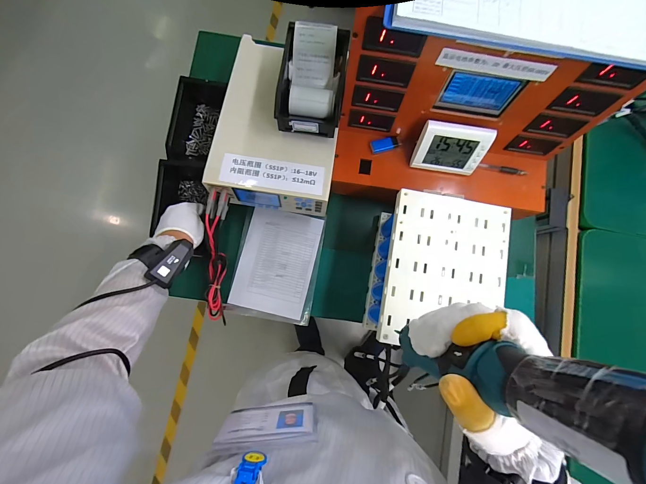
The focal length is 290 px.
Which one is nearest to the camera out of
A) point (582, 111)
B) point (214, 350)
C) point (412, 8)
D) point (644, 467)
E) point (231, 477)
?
point (644, 467)

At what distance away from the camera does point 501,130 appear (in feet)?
1.617

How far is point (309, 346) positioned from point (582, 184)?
106.6cm

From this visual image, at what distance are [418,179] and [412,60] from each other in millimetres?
214

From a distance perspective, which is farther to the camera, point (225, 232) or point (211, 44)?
point (211, 44)

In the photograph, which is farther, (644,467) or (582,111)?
(582,111)

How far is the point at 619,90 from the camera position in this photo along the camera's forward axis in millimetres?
387

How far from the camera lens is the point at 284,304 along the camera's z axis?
1.891 feet

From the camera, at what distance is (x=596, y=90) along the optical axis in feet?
1.295

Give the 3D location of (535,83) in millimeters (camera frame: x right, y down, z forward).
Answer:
(297, -221, 401)

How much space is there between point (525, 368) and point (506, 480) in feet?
0.446

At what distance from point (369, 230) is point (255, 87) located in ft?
1.167

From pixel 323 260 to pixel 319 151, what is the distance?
0.216 m

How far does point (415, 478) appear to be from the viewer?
0.245 m

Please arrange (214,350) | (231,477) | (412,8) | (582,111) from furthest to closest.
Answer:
(214,350) → (582,111) → (412,8) → (231,477)

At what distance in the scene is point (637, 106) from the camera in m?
0.586

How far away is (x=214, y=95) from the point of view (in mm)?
622

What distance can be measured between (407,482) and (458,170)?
0.468m

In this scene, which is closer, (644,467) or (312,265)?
(644,467)

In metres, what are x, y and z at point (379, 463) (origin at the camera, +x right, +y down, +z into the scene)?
(0.049, 0.192, 0.247)

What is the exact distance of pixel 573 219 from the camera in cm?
58.2

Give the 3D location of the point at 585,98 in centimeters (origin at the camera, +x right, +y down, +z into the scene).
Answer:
(37.6, -20.6, 41.0)

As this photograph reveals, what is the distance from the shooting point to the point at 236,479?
0.668 ft
